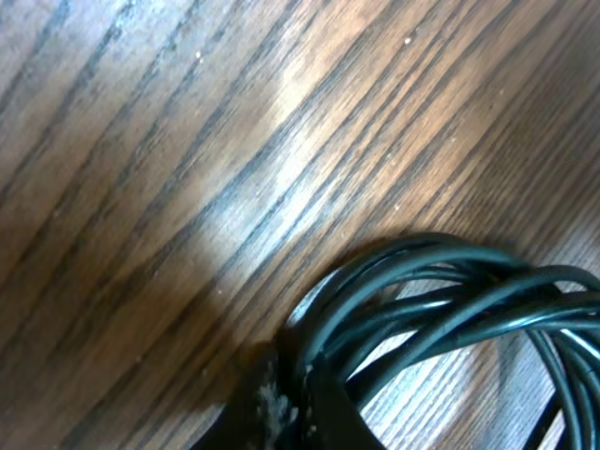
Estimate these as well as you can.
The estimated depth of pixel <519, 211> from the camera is 116 millimetres.
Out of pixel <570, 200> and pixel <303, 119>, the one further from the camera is pixel <570, 200>.
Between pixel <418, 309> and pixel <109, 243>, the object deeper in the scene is pixel <418, 309>.
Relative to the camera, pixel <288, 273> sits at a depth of 93 millimetres.
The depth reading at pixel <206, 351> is 90 millimetres.
